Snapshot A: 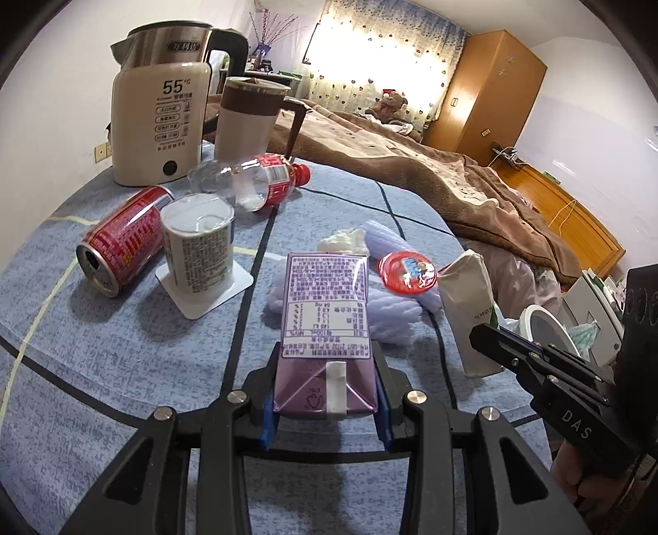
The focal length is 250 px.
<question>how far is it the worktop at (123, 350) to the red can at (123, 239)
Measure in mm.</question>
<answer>The distance separating the worktop at (123, 350) and the red can at (123, 239) is roughly 72 millimetres.</answer>
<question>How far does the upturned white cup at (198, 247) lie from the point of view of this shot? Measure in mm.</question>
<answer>The image puts the upturned white cup at (198, 247) at a depth of 130 millimetres.</answer>
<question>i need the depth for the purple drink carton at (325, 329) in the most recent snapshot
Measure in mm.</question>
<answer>The camera sees the purple drink carton at (325, 329) in the most recent snapshot at a depth of 92 millimetres.</answer>
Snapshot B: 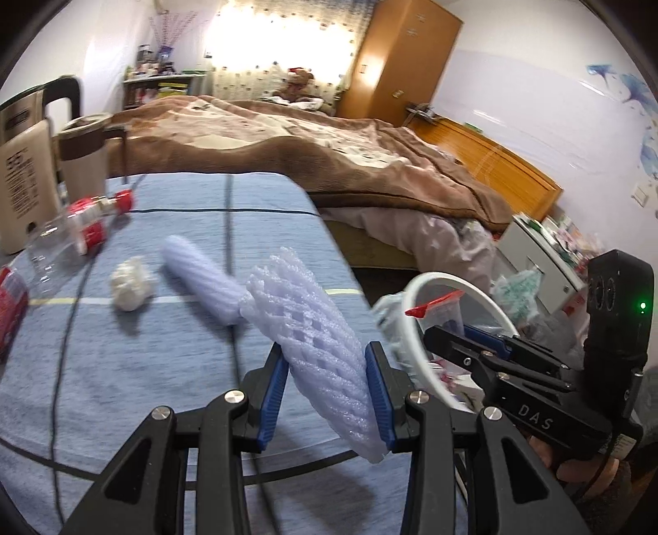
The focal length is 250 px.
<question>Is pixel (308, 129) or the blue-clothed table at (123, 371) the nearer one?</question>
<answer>Depth-wise, of pixel (308, 129) and the blue-clothed table at (123, 371), the nearer is the blue-clothed table at (123, 371).</answer>
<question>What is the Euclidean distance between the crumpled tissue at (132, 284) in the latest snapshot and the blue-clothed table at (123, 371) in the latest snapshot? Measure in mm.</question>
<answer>The distance of the crumpled tissue at (132, 284) in the latest snapshot from the blue-clothed table at (123, 371) in the latest snapshot is about 69 millimetres.</answer>
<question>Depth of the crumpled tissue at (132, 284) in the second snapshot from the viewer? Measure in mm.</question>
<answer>The crumpled tissue at (132, 284) in the second snapshot sits 160 millimetres from the camera.</answer>
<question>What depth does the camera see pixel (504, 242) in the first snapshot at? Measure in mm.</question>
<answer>The distance from the camera to pixel (504, 242) in the first snapshot comes out to 623 millimetres.</answer>
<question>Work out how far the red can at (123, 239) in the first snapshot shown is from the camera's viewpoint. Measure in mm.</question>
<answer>Along the camera's viewing axis, the red can at (123, 239) in the first snapshot shown is 126 millimetres out.</answer>
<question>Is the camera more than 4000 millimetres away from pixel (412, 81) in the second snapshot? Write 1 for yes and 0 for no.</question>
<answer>0</answer>
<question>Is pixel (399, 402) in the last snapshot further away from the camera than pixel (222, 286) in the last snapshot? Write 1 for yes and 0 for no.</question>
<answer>0</answer>
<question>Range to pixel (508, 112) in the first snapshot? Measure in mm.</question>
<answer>The z-distance from the camera to pixel (508, 112) in the first snapshot is 1367 millimetres.</answer>
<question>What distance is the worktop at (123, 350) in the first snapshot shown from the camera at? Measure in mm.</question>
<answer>In camera coordinates, the worktop at (123, 350) in the first snapshot shown has a depth of 116 millimetres.</answer>
